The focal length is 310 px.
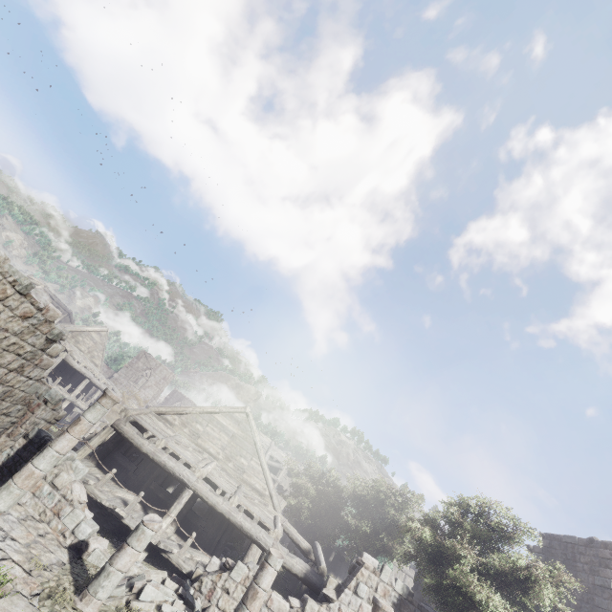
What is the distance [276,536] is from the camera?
1301 centimetres

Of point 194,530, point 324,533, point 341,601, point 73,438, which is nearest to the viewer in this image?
point 73,438

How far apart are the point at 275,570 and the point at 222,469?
794cm

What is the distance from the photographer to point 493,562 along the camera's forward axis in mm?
12062

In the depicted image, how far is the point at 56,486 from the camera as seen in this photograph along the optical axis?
1027 centimetres

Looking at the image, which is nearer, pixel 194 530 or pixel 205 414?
pixel 194 530

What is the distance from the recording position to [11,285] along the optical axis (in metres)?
7.46

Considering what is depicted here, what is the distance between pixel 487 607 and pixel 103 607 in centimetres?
1146

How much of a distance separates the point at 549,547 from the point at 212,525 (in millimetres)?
19162

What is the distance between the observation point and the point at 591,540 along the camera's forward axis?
1606 cm

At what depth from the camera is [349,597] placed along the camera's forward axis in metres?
10.8

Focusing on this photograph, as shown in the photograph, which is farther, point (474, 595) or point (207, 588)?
point (474, 595)

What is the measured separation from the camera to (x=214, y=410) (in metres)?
17.0

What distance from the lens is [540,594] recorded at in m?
10.7

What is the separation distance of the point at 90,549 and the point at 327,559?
31120 mm

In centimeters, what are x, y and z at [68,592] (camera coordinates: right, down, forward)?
(-565, 681, 728)

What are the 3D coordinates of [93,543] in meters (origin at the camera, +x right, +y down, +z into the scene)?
(-6.93, 7.74, 9.97)

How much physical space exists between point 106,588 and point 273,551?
13.9ft

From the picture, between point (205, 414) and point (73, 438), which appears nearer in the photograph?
point (73, 438)

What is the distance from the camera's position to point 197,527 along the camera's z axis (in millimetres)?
14188

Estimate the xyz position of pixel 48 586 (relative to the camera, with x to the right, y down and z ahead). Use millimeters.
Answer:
(-6191, 6743, 7352)

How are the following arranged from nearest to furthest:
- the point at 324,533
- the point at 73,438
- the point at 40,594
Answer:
the point at 40,594, the point at 73,438, the point at 324,533

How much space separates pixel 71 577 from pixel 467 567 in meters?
12.9
